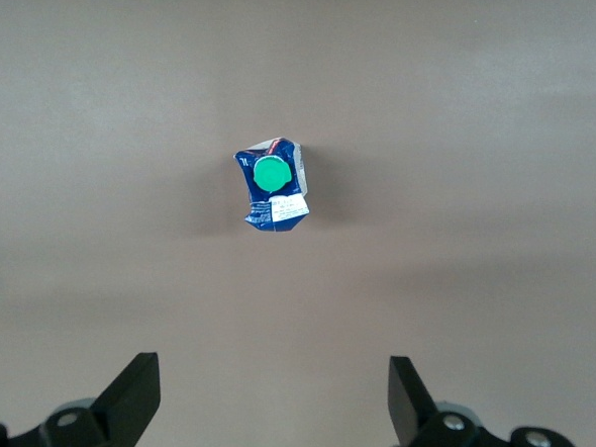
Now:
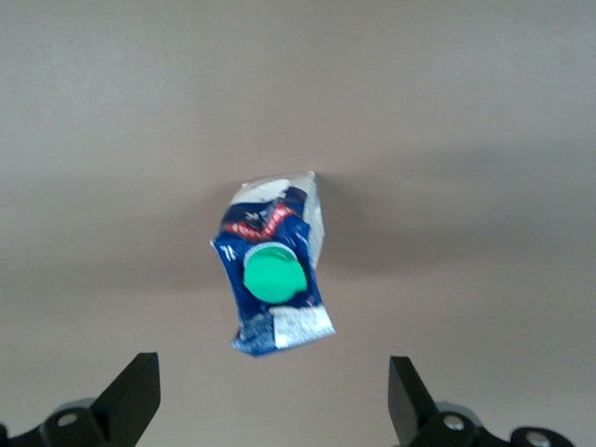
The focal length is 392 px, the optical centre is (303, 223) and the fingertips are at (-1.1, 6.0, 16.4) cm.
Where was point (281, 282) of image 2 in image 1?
[276, 177]
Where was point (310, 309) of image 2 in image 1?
[294, 196]
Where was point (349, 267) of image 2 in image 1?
[327, 216]
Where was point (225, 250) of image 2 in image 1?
[242, 160]
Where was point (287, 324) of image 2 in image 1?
[280, 207]
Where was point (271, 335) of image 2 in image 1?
[269, 214]
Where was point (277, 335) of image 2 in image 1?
[273, 214]
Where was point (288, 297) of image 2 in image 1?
[280, 187]
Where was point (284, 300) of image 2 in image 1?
[278, 189]
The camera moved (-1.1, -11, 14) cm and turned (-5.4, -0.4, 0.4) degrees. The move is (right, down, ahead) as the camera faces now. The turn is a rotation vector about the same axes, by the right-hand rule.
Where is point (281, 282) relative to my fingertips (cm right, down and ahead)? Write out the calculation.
In image 1: (276, 177)
Lens distortion: small
With the camera's turn undone = (276, 177) rotated by (5.4, 0.4, -0.4) degrees = (278, 139)
Disparity in y = 139 - 282 = -143 px
Pixels from centre = 139 - 223 = -84 px
Depth = (focal length * move down - pixels from centre * move ahead) / disparity = (392 * (-11) - (-84) * 14) / (-143) = (-4312 - (-1176)) / (-143) = -3136 / (-143) = 21.9 cm
Right of the camera = (x - centre x) * depth / focal length = (281 - 303) * 21.9 / 392 = -1.2 cm
Down from the camera = (y - centre y) * depth / focal length = (282 - 223) * 21.9 / 392 = 3.3 cm
From the fingertips = (right, down, depth) - fingertips = (-1.2, 3.3, 21.9) - (-1.1, 6.0, 16.4) = (-0.1, -2.7, 5.5) cm
Between the fingers? no
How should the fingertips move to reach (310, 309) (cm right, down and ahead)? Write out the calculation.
In image 1: (294, 196)
Lens distortion: small
With the camera's turn undone = (294, 196) rotated by (5.4, 0.4, -0.4) degrees = (296, 159)
Disparity in y = 159 - 309 = -150 px
Pixels from centre = 159 - 223 = -64 px
Depth = (focal length * move down - pixels from centre * move ahead) / disparity = (392 * (-11) - (-64) * 14) / (-150) = (-4312 - (-896)) / (-150) = -3416 / (-150) = 22.8 cm
Right of the camera = (x - centre x) * depth / focal length = (310 - 303) * 22.8 / 392 = 0.4 cm
Down from the camera = (y - centre y) * depth / focal length = (309 - 223) * 22.8 / 392 = 5.0 cm
From the fingertips = (right, down, depth) - fingertips = (0.4, 5.0, 22.8) - (-1.1, 6.0, 16.4) = (1.5, -1.0, 6.4) cm
Between the fingers? no
